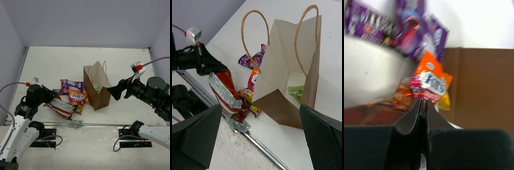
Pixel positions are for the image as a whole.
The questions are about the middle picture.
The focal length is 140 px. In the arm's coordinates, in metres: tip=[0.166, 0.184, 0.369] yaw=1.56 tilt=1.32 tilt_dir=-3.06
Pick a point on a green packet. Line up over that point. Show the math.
Green packet: pixel (297, 93)
Going straight down, the gripper lands at: (296, 135)
Error right in the picture ≈ 0.019 m
Error up in the picture ≈ 0.142 m
Picture right, in the arm's axes = (cos(yaw), sin(yaw)) = (cos(1.56), sin(1.56)) = (0.011, 1.000)
Picture up, in the arm's axes = (-sin(yaw), cos(yaw)) = (-1.000, 0.011)
Move = error right × picture right + error up × picture up = 0.019 × (0.011, 1.000) + 0.142 × (-1.000, 0.011) = (-0.142, 0.021) m
Target = tip + move = (0.166, 0.184) + (-0.142, 0.021) = (0.024, 0.205) m
Distance to move = √((-0.142)² + 0.021²) = 0.144 m
Already lined up (within 0.02 m)? 0.144 ≥ 0.02, so no
